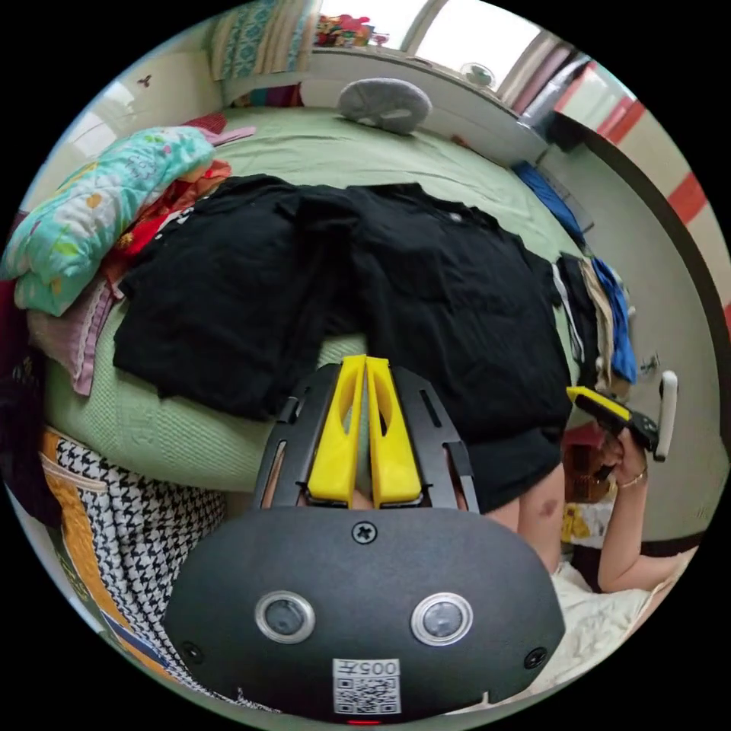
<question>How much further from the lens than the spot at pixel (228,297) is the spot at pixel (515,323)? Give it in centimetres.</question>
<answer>Roughly 11.8 cm</answer>
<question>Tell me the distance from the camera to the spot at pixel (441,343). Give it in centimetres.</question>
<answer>Roughly 26.0 cm</answer>
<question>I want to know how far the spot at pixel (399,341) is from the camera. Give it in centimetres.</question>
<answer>Roughly 24.7 cm</answer>
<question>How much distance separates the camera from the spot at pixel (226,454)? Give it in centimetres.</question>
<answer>Roughly 18.4 cm</answer>
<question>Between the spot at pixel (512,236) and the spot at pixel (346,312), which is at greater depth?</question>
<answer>The spot at pixel (512,236)</answer>
